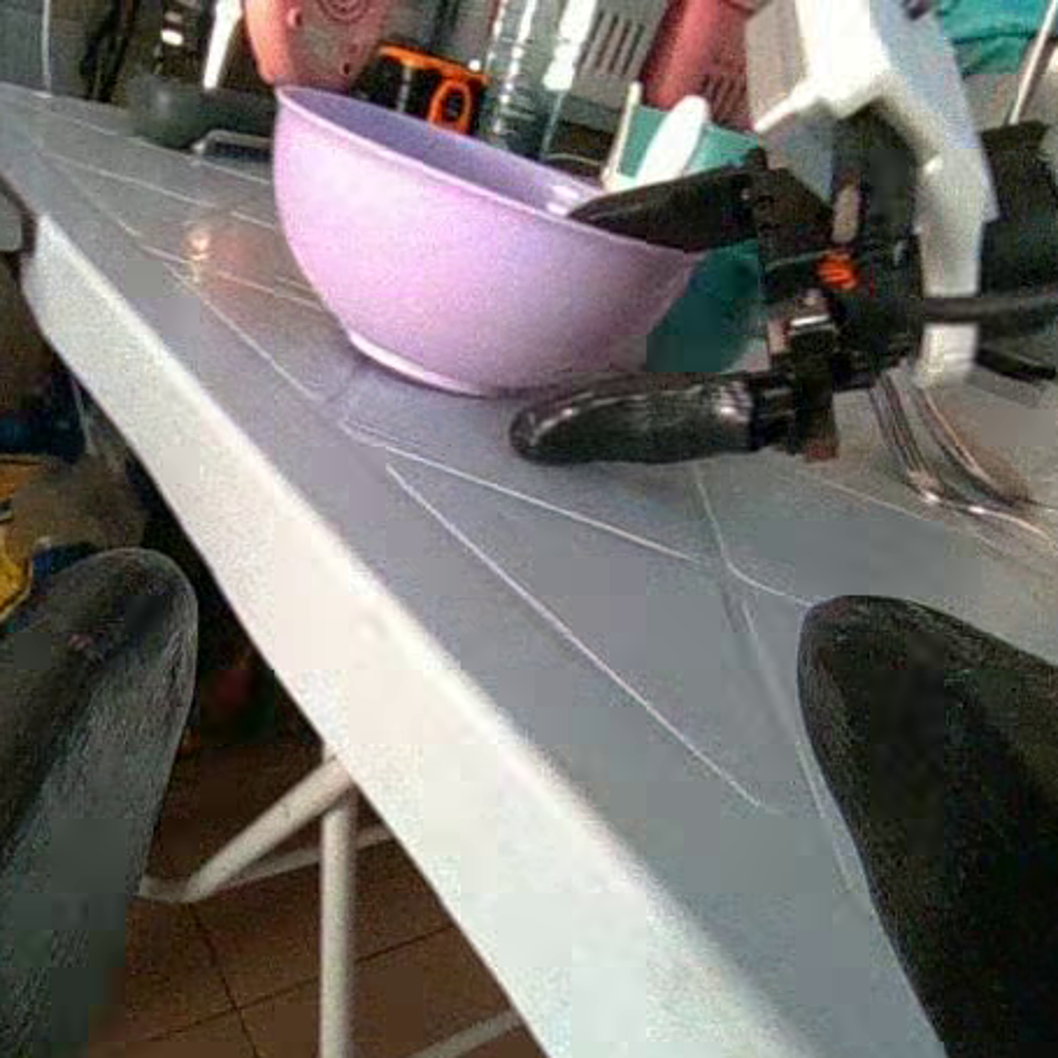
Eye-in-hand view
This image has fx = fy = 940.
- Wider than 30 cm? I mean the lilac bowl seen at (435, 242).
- no
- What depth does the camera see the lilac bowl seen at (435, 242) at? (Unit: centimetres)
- ~25.4 cm
